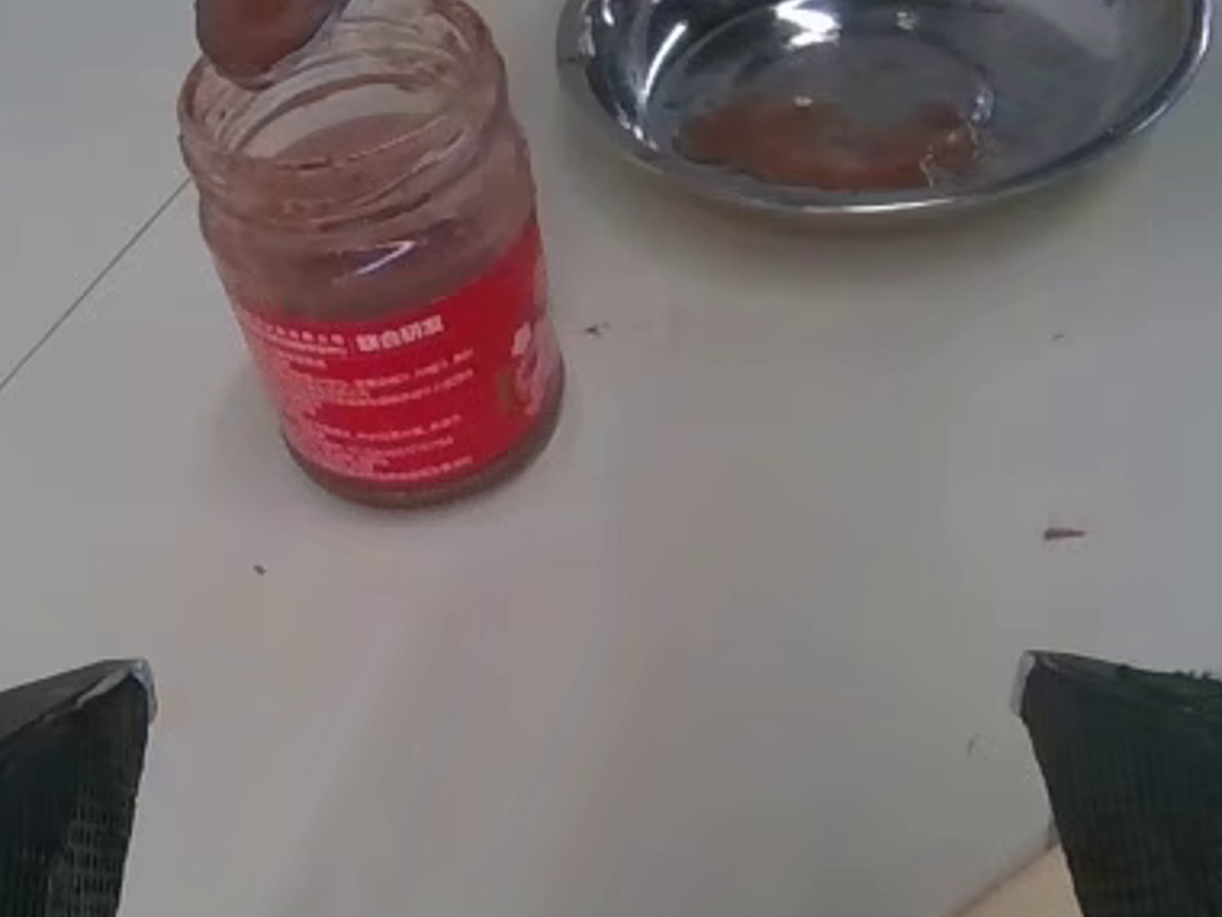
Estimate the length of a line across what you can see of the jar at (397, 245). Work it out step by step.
Real size ≈ 5.4 cm
Endpoints: (226, 293), (536, 207)
Apparent size = √((536 - 226)² + (293 - 207)²) = 322 px
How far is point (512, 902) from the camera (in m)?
0.198
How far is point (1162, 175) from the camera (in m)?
0.271
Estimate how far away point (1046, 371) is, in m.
0.243
